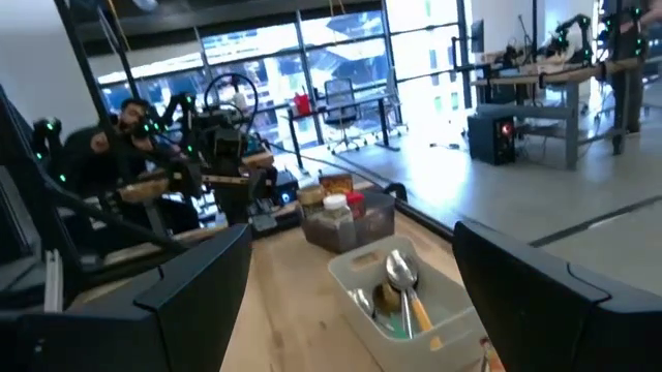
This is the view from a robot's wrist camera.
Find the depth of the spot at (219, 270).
~8.1 cm
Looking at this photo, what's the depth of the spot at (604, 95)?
~307.1 cm
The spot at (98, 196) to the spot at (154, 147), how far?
~37.5 cm
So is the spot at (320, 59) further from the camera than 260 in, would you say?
no
